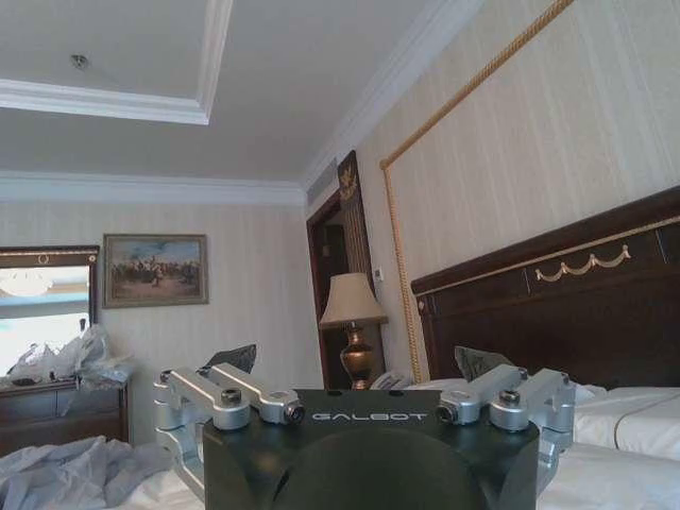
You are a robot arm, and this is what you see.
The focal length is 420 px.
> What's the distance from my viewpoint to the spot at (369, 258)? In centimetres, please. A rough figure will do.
About 288 cm from the camera.
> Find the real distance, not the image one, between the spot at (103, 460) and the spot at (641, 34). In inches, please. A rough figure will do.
Roughly 76 in.
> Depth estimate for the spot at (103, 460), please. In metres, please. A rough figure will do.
I'd say 1.05 m.
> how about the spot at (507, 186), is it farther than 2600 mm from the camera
Nope.
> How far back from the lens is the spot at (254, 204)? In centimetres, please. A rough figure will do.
Depth: 394 cm.
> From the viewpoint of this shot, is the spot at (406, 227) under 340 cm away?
Yep.
